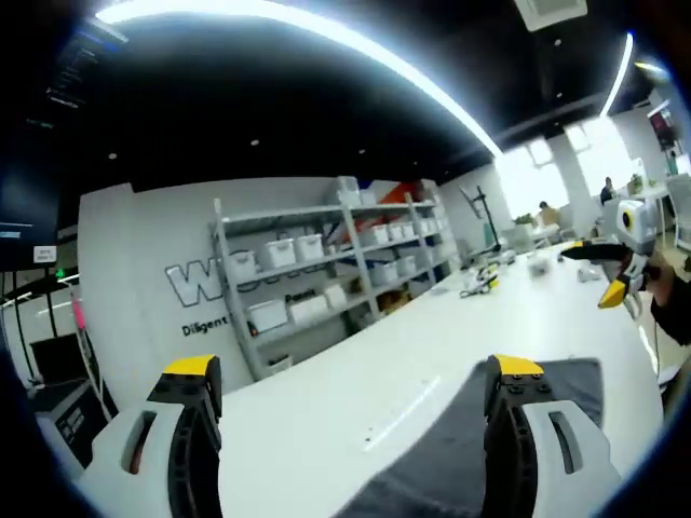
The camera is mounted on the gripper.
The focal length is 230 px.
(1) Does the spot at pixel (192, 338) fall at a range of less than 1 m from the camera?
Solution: no
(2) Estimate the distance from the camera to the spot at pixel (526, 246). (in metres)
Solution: about 2.42 m
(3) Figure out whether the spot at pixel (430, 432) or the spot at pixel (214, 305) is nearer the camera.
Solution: the spot at pixel (430, 432)
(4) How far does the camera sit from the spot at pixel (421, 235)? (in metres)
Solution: about 3.75 m
